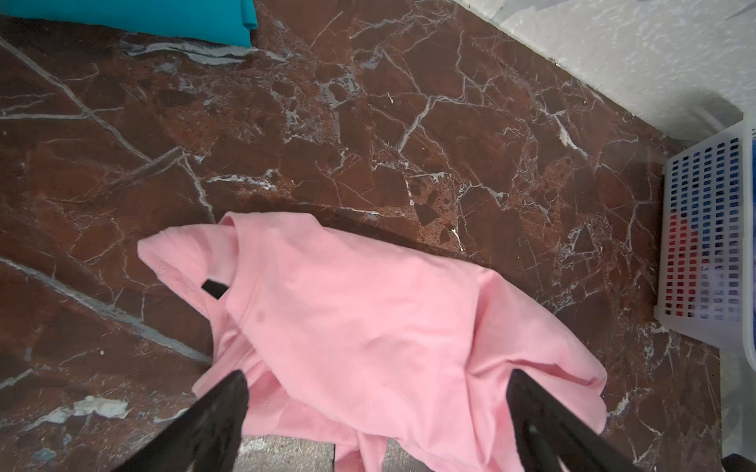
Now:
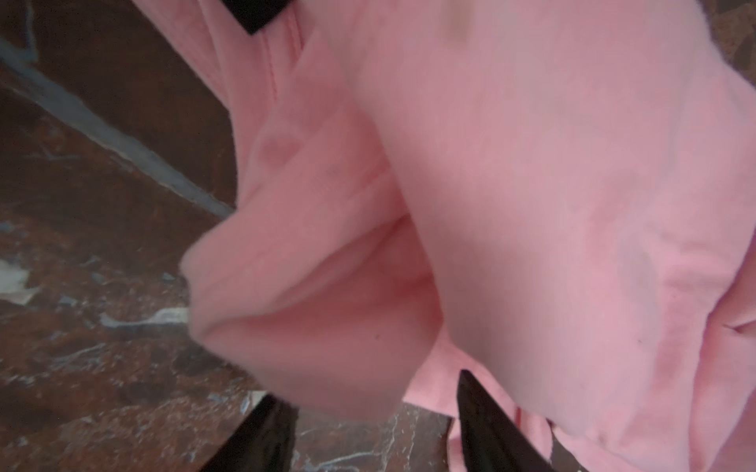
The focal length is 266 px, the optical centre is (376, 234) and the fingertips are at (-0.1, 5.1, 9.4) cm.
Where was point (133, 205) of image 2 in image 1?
[172, 365]
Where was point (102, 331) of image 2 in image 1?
[154, 425]
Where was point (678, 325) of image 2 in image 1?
[447, 381]
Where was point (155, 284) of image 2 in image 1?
[178, 398]
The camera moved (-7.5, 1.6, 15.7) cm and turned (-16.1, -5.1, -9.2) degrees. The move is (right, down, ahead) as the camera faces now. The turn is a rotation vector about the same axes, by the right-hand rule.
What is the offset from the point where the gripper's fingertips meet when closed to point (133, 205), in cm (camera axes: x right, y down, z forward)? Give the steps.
Match in image 1: (172, 365)
Lens distortion: small
With the camera's turn undone = (172, 365) rotated by (16.1, 5.1, 9.2) degrees = (210, 250)
Disparity in x = 210 - 133 = 77 px
Pixels from centre = 210 - 376 = -166 px
Depth = (focal length * move right - pixels from centre * move ahead) / disparity = (266 * (-7.5) - (-166) * 15.7) / 77 = (-1995 - (-2606.2)) / 77 = 611.2 / 77 = 7.9 cm
Right of the camera = (x - centre x) * depth / focal length = (133 - 376) * 7.9 / 266 = -7.2 cm
Down from the camera = (y - centre y) * depth / focal length = (205 - 234) * 7.9 / 266 = -0.9 cm
Offset = (right, down, depth) - fingertips = (-7.2, -0.9, 7.9) - (-0.1, 5.1, 9.4) = (-7.1, -6.0, -1.5) cm
Between the fingers? no
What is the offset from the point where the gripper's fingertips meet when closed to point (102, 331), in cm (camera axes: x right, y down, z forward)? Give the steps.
Match in image 1: (154, 425)
Lens distortion: small
With the camera's turn undone = (154, 425) rotated by (16.1, 5.1, 9.2) degrees = (197, 293)
Disparity in x = 197 - 102 = 95 px
Pixels from centre = 197 - 376 = -179 px
Depth = (focal length * move right - pixels from centre * move ahead) / disparity = (266 * (-7.5) - (-179) * 15.7) / 95 = (-1995 - (-2810.3)) / 95 = 815.3 / 95 = 8.6 cm
Right of the camera ≈ -8.9 cm
Down from the camera ≈ 2.9 cm
Offset = (right, down, depth) - fingertips = (-8.9, 2.9, 8.6) - (-0.1, 5.1, 9.4) = (-8.8, -2.2, -0.8) cm
Between the fingers? no
